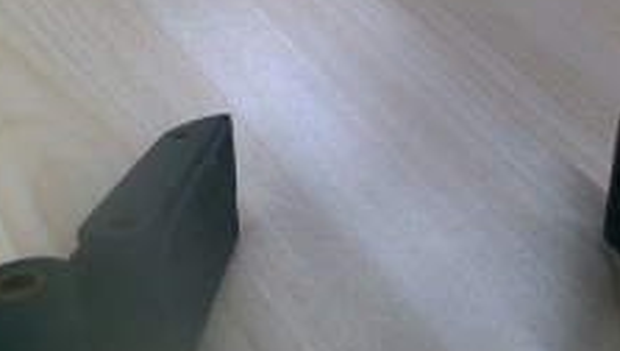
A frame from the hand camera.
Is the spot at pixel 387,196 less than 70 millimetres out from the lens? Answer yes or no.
No.
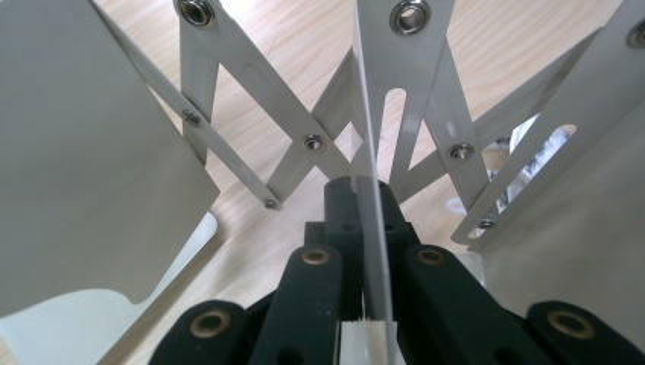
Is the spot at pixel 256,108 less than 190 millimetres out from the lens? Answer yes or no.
No.
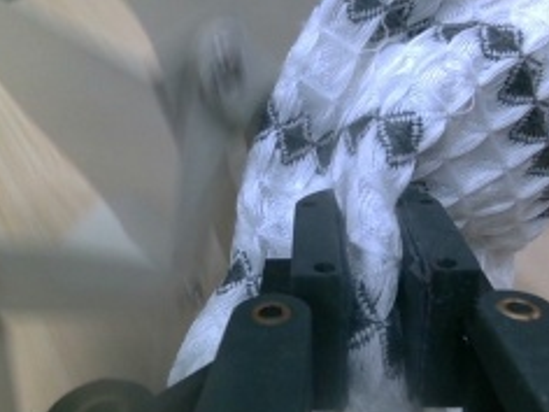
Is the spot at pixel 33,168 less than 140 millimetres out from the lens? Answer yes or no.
No.
